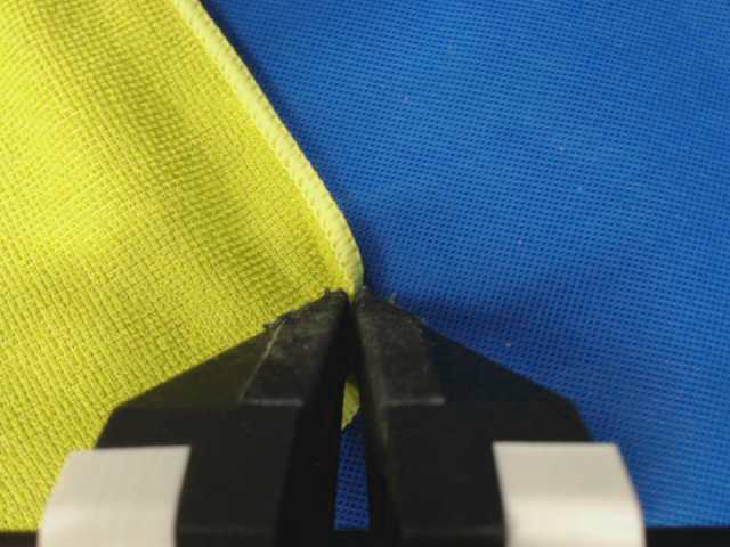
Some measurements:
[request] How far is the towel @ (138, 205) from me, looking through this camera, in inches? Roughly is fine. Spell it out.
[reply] seven inches
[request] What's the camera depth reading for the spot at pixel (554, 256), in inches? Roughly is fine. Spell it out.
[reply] seven inches
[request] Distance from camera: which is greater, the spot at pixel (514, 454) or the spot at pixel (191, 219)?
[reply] the spot at pixel (191, 219)
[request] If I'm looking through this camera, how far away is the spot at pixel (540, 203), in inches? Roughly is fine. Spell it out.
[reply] seven inches
